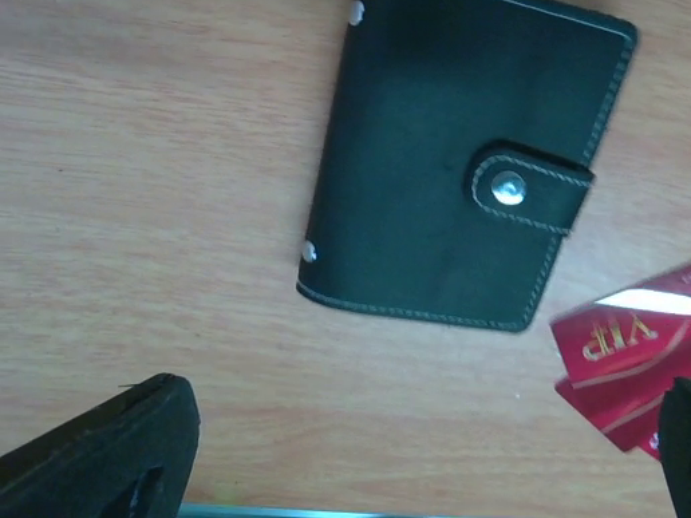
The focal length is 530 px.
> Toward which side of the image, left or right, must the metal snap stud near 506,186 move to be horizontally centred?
Left
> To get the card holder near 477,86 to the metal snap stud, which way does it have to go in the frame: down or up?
Down
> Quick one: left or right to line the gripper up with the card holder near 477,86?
Right
